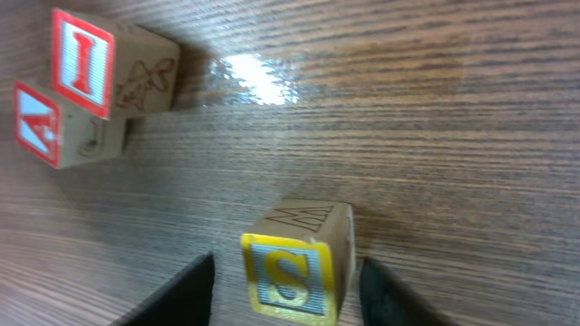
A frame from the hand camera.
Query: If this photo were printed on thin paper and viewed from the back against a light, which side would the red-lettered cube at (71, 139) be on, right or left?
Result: right
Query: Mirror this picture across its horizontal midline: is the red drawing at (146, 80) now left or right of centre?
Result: left
